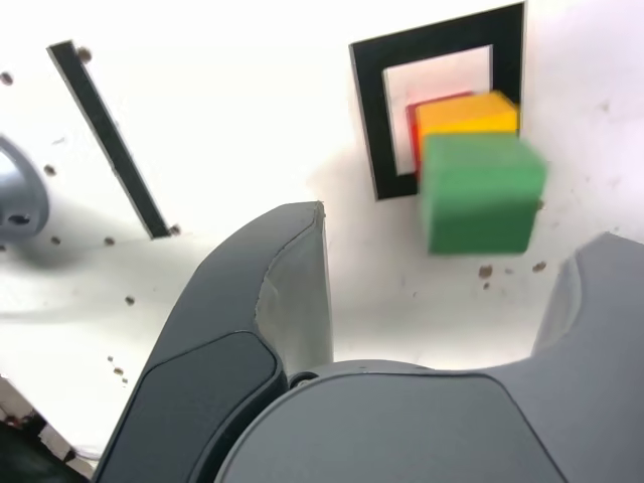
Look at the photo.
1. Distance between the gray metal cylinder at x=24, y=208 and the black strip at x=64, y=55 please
12.8cm
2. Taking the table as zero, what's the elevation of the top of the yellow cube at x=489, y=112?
7.8cm
